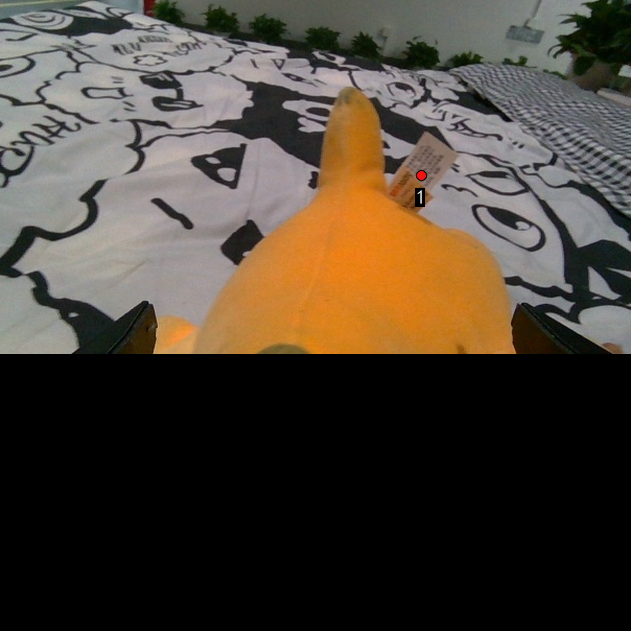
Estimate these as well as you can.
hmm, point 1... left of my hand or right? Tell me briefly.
Point 1? right.
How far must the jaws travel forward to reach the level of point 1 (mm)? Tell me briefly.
Looks like 119 mm.
